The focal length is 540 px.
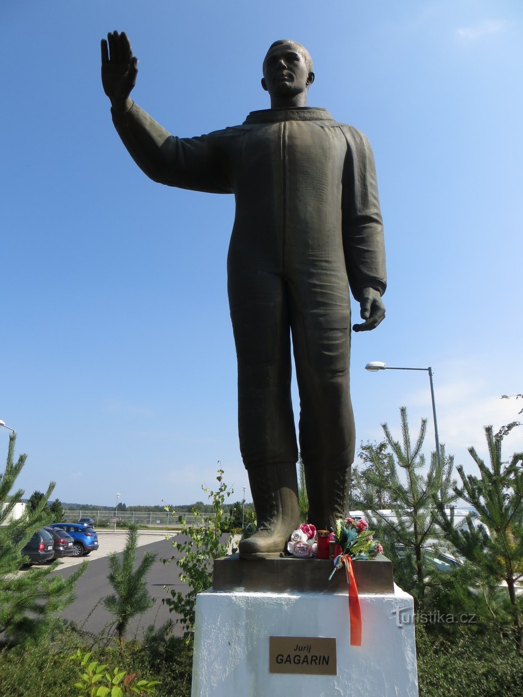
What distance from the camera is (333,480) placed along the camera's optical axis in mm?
2906

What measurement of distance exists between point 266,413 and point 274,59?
89.2 inches

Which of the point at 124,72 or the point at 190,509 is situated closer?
the point at 124,72

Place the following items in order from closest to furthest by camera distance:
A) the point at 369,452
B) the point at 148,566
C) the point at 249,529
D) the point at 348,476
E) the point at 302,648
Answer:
the point at 302,648
the point at 348,476
the point at 249,529
the point at 148,566
the point at 369,452

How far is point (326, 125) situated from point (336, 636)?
9.21ft

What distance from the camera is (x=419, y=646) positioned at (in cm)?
481

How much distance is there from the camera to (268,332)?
3.00m

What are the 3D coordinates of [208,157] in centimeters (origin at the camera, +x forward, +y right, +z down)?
(344, -34, -122)

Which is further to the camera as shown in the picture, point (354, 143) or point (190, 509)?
point (190, 509)

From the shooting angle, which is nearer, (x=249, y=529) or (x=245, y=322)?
(x=245, y=322)

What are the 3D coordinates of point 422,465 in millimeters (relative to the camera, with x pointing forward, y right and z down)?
(6730, 1997, 1455)

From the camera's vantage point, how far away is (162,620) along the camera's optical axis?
32.4 ft

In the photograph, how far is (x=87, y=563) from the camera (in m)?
5.96

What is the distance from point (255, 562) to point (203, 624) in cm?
35

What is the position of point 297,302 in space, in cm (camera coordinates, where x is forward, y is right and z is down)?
(304, 20, -26)

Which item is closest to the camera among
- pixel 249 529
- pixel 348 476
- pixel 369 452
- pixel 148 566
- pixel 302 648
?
pixel 302 648

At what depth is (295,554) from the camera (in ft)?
8.43

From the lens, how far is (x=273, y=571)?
98.3 inches

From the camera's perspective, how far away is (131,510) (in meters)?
58.8

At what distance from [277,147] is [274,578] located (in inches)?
93.9

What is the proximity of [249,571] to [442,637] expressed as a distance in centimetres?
362

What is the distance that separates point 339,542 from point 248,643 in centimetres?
59

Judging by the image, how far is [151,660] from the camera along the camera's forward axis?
5.30 meters
